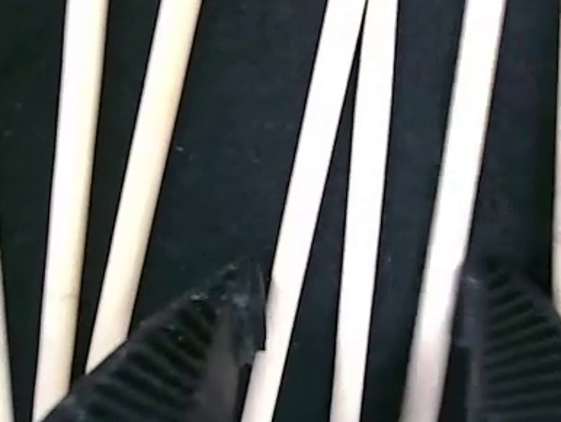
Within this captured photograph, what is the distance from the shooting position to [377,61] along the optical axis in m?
0.110

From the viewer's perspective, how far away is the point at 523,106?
0.114 meters

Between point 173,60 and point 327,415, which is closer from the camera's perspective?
point 173,60

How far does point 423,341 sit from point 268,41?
6.4cm

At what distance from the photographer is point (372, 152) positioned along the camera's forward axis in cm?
11.5

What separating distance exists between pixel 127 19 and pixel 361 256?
0.189 feet

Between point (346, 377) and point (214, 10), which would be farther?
point (346, 377)

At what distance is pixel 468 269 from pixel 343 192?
27 millimetres

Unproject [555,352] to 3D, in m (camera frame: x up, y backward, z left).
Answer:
(-0.021, -0.096, -0.040)

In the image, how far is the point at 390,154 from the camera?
0.384 feet

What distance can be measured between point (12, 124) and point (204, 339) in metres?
0.048

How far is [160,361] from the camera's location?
0.101 metres

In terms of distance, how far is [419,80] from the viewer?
112 mm

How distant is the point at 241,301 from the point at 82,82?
0.045 metres

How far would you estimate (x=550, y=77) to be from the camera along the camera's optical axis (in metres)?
0.112

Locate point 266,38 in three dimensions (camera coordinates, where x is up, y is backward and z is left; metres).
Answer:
(0.029, -0.109, 0.002)

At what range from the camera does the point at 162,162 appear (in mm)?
115

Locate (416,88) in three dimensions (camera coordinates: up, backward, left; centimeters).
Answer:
(2.1, -11.3, -2.4)

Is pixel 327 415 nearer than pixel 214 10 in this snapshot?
No

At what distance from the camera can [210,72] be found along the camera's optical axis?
111 millimetres

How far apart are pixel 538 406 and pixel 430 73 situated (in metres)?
0.056
